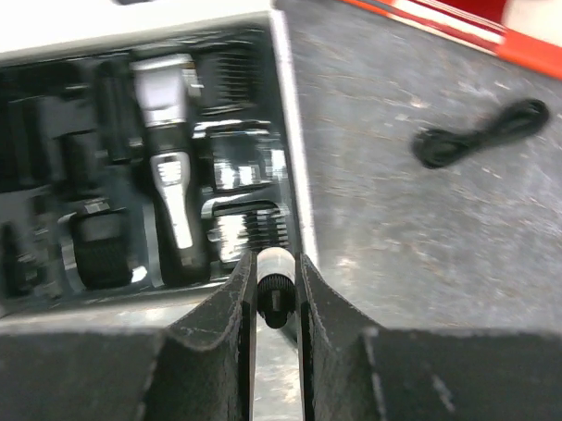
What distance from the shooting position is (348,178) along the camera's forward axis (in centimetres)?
32.3

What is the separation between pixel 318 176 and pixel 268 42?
0.119 meters

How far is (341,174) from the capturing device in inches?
12.74

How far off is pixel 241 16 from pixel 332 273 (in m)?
0.224

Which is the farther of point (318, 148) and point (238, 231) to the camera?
point (318, 148)

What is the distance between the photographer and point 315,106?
1.056 ft

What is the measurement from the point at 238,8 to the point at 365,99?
12.9 cm

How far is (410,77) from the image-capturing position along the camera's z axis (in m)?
0.315

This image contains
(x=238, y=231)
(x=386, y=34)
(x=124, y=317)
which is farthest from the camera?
(x=124, y=317)

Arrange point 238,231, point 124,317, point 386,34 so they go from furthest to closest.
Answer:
point 124,317
point 386,34
point 238,231

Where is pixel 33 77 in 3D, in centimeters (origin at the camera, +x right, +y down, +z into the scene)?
(-20.5, -11.0, 29.7)

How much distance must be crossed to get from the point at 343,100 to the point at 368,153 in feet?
0.171

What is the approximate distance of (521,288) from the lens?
1.048 feet

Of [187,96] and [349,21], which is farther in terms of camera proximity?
[349,21]

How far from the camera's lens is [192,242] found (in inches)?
11.50

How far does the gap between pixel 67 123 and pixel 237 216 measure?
0.185m

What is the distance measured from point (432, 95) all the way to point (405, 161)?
0.202 ft

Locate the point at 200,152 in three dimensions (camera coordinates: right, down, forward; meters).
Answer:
(-0.064, -0.046, 0.288)

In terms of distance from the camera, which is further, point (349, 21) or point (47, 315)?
point (349, 21)

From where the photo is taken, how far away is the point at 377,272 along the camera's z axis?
32.6cm

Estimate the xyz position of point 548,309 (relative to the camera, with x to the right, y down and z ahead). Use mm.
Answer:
(240, 89, 319)

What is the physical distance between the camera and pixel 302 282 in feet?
0.358

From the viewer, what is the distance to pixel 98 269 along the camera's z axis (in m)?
0.290
